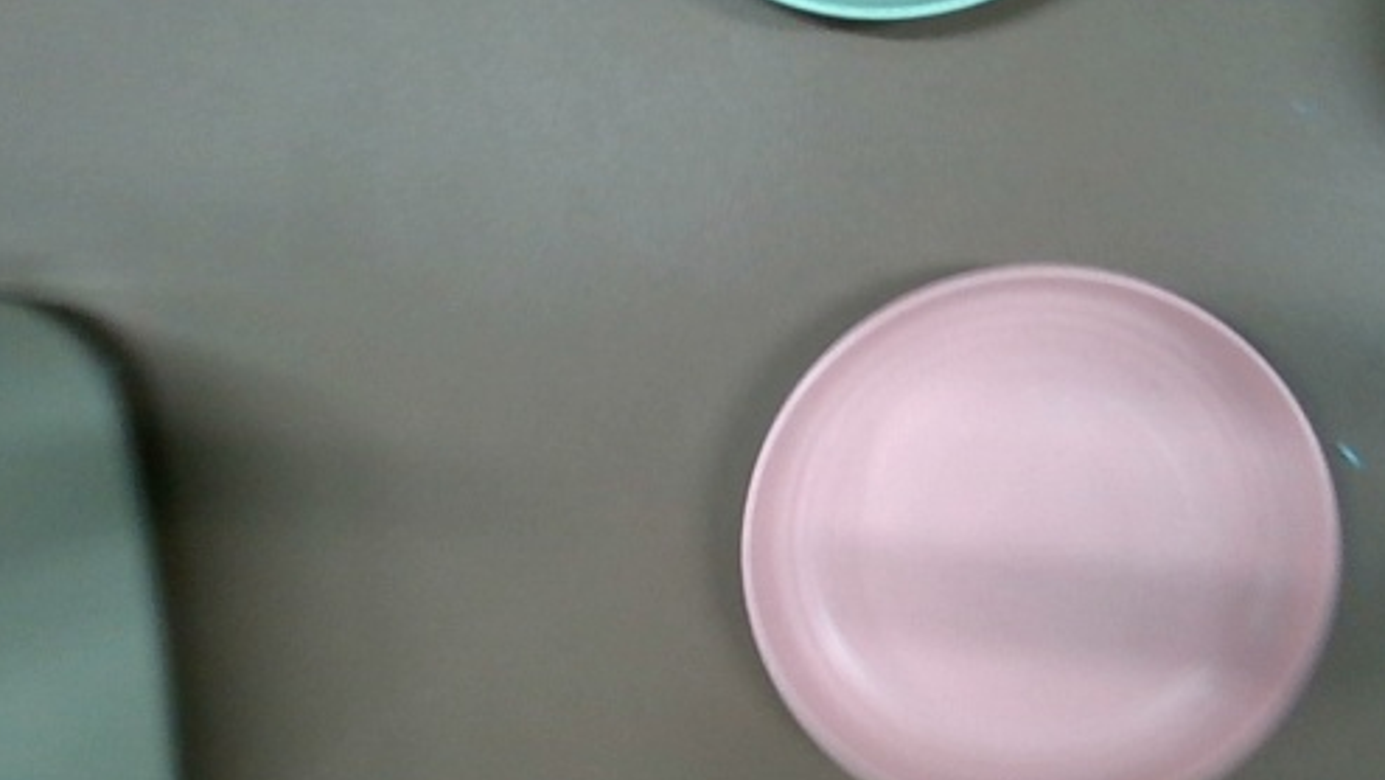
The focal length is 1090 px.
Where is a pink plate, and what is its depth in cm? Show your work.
Pixel: (1041, 537)
Opposite edges: (744, 549), (1338, 549)
Size in the image = 1338 − 744 = 594 px
Actual size ≈ 20.3 cm
Depth = focal length × actual size / size in the image = 1090 × 20.3 / 594 = 37.3 cm
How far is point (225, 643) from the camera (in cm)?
42.7
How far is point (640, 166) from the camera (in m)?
0.375
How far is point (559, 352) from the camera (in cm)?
39.2
